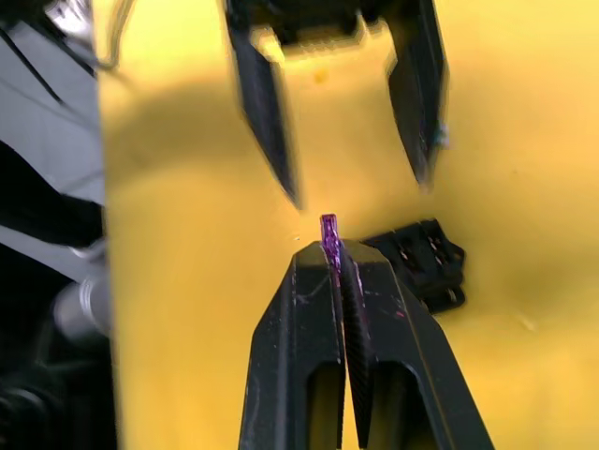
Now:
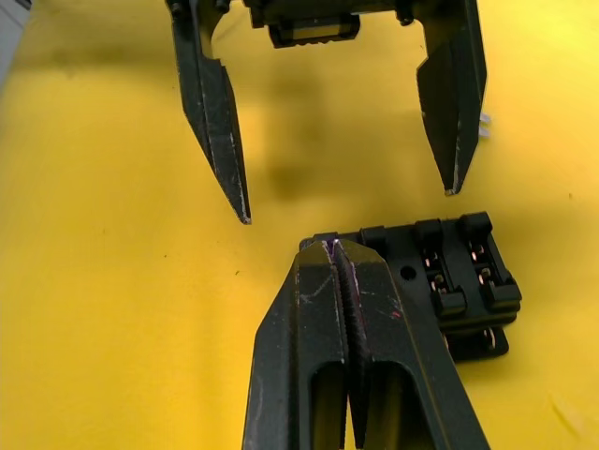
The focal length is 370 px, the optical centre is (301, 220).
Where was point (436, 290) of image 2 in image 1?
[410, 270]
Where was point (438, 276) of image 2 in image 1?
[411, 263]
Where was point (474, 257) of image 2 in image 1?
[433, 246]
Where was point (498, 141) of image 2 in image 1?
[444, 156]
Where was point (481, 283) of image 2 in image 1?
[439, 263]
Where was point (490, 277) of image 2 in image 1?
[445, 257]
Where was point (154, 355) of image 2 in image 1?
hidden
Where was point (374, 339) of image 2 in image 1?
on the gripper
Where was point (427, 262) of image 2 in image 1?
[402, 254]
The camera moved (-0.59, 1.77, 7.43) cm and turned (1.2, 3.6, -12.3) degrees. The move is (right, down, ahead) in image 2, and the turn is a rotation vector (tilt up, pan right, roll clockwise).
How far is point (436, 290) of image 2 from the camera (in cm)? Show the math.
Match in image 1: (410, 270)
Lens distortion: small
With the camera's turn undone = (410, 270) rotated by (-1.2, -3.6, 12.3) degrees = (372, 296)
Shift in x = 372 - 436 = -64 px
Pixels from centre = 372 - 301 = 71 px
Depth = (focal length * move right - pixels from centre * move ahead) / shift = (370 * (-0.59) - 71 * 7.43) / (-64) = (-218.3 - 527.53) / (-64) = -745.83 / (-64) = 11.7 cm
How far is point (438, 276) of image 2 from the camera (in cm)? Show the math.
Match in image 1: (411, 263)
Lens distortion: small
With the camera's turn undone = (411, 263) rotated by (-1.2, -3.6, 12.3) degrees = (374, 290)
Shift in x = 374 - 438 = -64 px
Pixels from centre = 374 - 301 = 73 px
Depth = (focal length * move right - pixels from centre * move ahead) / shift = (370 * (-0.59) - 73 * 7.43) / (-64) = (-218.3 - 542.39) / (-64) = -760.69 / (-64) = 11.9 cm
